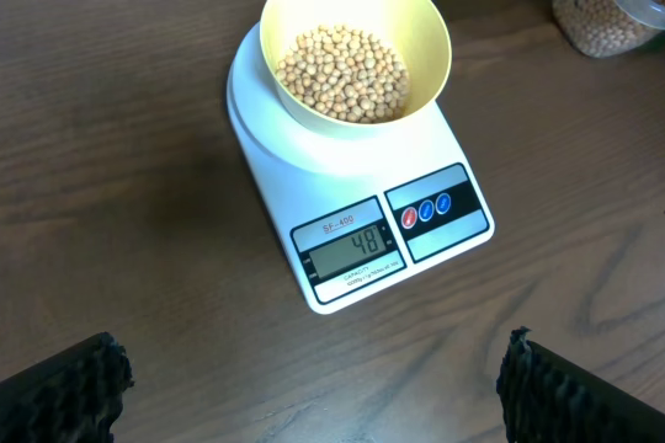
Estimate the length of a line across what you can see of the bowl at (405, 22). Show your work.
True size: about 11.3 cm
Edges: (270, 69), (448, 69)
Size in the image = 448 - 270 = 178 px
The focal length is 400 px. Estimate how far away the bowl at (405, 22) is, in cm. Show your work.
Depth = focal length * true size / size in the image = 400 * 11.3 / 178 = 25.4 cm
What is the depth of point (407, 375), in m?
0.274
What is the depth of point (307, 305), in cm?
27.8
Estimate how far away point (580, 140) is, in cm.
34.3
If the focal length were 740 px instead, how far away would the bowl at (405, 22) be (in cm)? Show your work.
Depth = focal length * true size / size in the image = 740 * 11.3 / 178 = 47.0 cm
